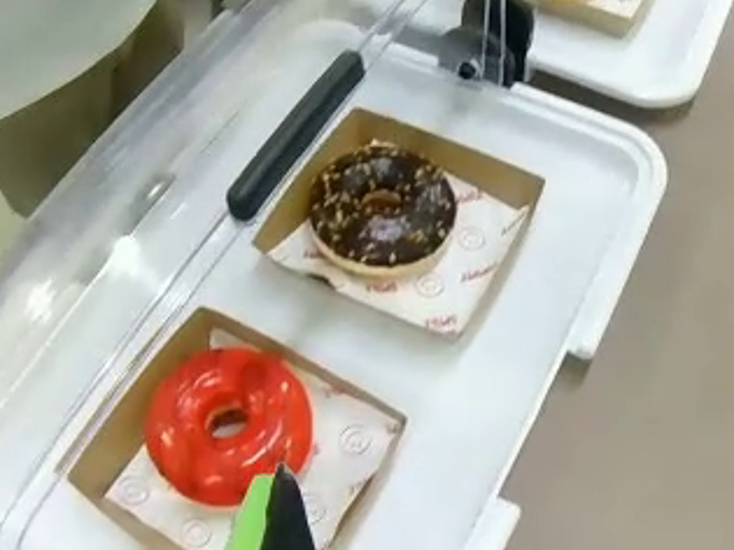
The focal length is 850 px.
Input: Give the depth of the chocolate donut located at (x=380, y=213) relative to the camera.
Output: 0.518 metres
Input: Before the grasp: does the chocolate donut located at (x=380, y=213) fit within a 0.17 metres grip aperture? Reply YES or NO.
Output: YES
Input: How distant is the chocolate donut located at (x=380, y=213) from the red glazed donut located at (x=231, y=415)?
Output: 0.154 metres
